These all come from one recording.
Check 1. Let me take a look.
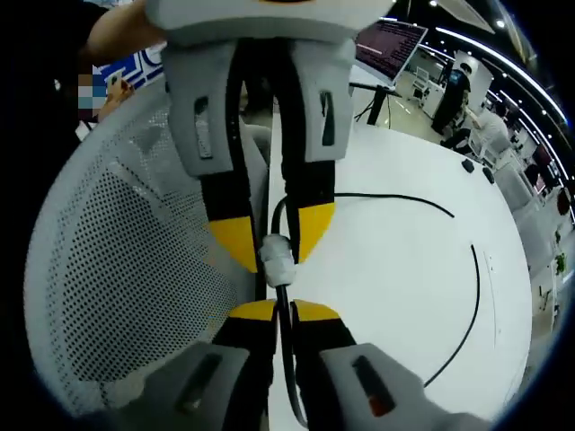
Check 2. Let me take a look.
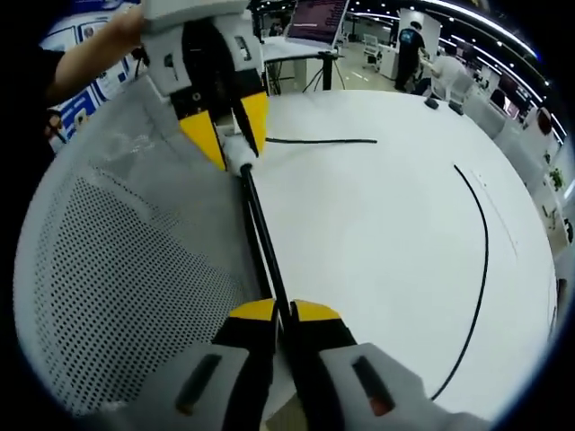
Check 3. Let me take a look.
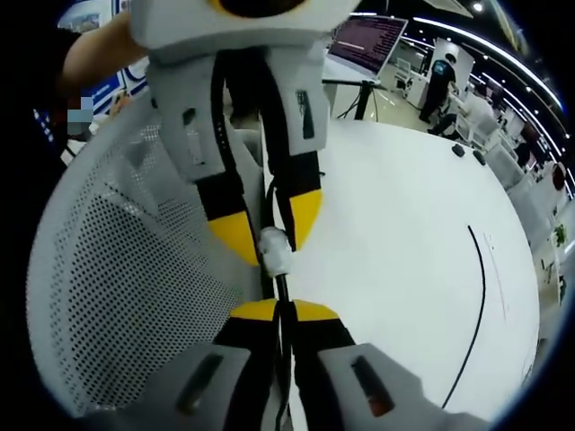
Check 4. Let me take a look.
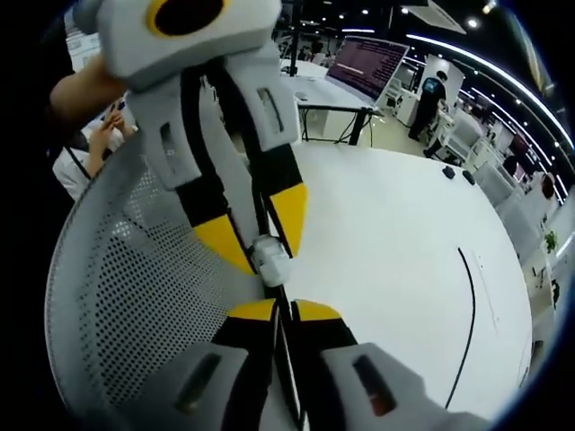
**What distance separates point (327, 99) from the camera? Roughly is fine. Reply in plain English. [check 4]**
Around 43 centimeters.

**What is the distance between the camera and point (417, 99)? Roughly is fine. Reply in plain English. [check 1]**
Point (417, 99) sits about 297 centimeters away.

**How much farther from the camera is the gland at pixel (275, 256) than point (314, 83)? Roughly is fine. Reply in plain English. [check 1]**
Around 4 centimeters deeper.

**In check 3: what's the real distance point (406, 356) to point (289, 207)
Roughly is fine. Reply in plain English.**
I get 28 centimeters.

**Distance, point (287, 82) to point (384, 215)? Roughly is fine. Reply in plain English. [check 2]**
Close to 225 centimeters.

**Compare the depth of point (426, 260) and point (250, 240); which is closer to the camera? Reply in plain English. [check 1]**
Going with point (250, 240).

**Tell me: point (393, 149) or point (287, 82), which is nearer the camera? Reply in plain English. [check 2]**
Point (393, 149) sits closer.

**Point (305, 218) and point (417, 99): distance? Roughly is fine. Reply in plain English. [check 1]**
About 496 centimeters.

